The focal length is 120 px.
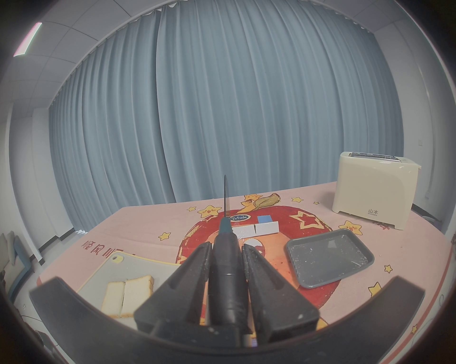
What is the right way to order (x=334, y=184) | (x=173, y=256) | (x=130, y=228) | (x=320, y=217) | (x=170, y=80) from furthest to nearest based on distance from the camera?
(x=170, y=80), (x=334, y=184), (x=130, y=228), (x=320, y=217), (x=173, y=256)

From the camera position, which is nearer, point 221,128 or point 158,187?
point 221,128

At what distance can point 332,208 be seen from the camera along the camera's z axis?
0.290 meters

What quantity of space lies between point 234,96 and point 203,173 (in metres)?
0.656

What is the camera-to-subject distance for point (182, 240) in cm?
28.7

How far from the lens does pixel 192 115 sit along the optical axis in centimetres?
88.0

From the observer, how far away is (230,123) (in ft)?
2.902

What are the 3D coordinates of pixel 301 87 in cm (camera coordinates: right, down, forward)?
(58.9, -77.3, 75.4)

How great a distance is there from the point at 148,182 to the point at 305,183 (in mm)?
1444

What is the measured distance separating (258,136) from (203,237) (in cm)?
83.2

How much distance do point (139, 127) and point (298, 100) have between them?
1361 mm

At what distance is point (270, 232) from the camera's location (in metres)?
0.264

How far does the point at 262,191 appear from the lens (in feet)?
3.344

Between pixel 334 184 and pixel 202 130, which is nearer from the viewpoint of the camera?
pixel 334 184

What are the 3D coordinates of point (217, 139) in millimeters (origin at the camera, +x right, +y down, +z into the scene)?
(-87, -329, 912)

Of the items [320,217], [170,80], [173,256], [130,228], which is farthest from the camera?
[170,80]

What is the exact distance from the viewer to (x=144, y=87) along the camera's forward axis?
30.10 inches

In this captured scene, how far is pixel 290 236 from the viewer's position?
247 millimetres

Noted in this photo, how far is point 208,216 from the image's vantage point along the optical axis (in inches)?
15.20

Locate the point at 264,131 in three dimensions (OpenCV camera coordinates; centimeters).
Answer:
(27.5, -37.9, 87.2)

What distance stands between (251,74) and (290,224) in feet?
3.449

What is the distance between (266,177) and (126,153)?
4.323 ft
